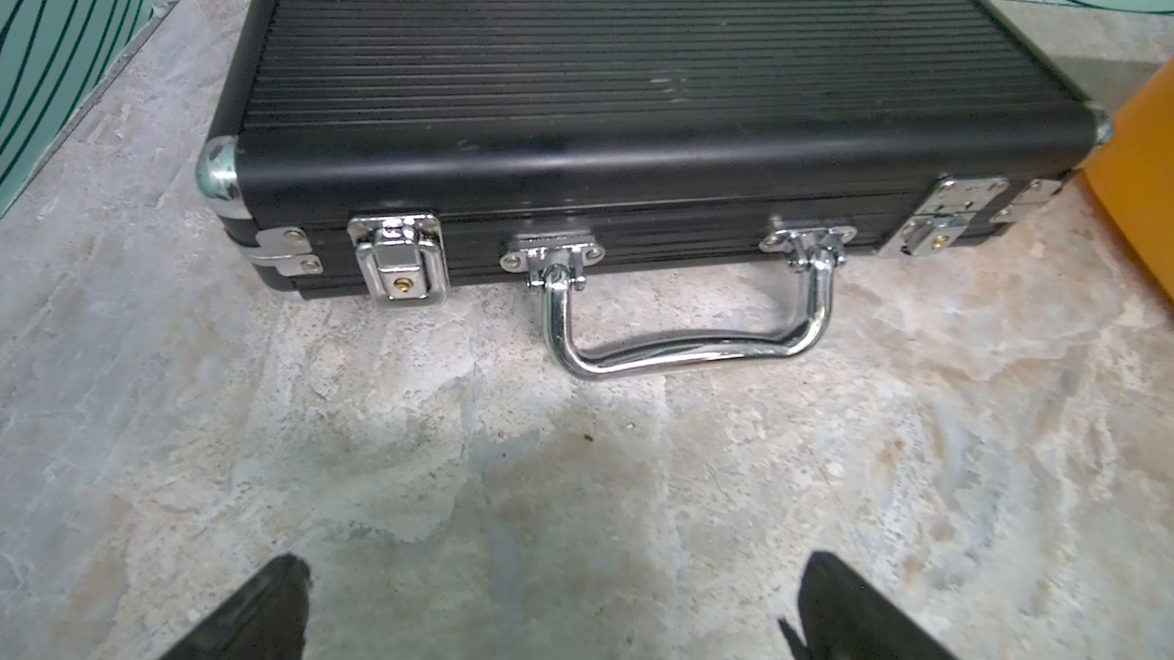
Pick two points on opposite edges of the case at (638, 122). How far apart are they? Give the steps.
Actual size: about 28.4 cm
Opposite edges: (215, 112), (1110, 134)
Apparent size = sqrt((1110 - 215)^2 + (134 - 112)^2) = 895 px
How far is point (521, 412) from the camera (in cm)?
17.1
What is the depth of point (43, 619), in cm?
13.4
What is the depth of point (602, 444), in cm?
16.7
